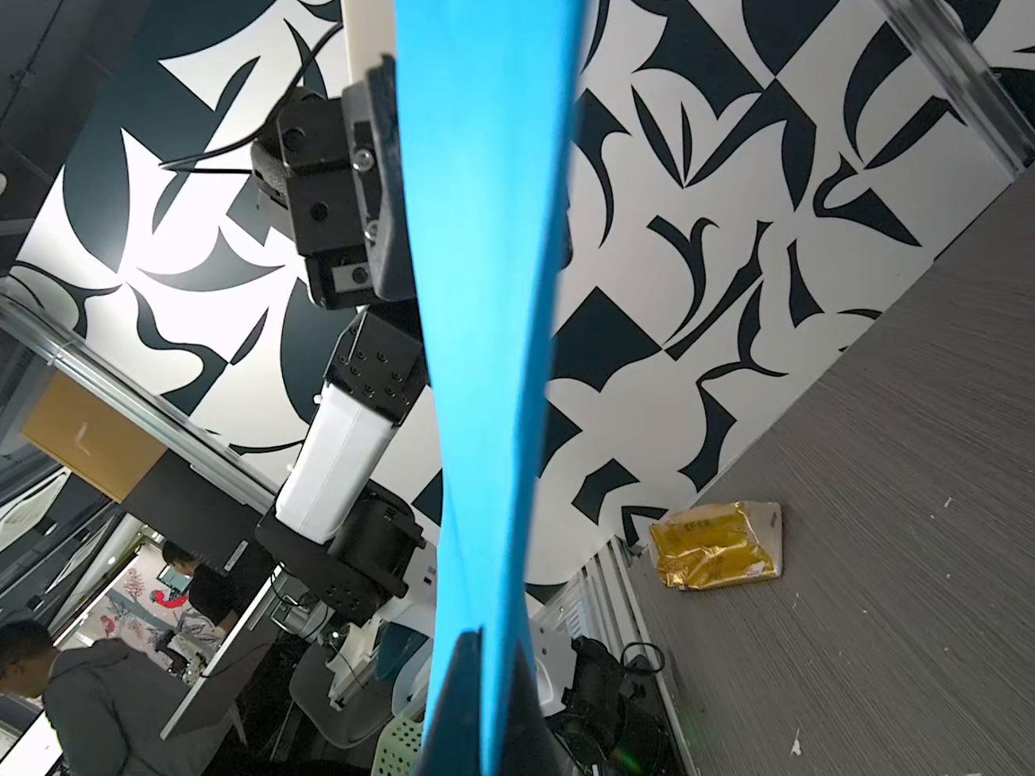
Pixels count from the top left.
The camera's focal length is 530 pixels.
**distance camera the yellow packet**
640 mm

**What's your best estimate of how long the yellow packet is?**
156 mm

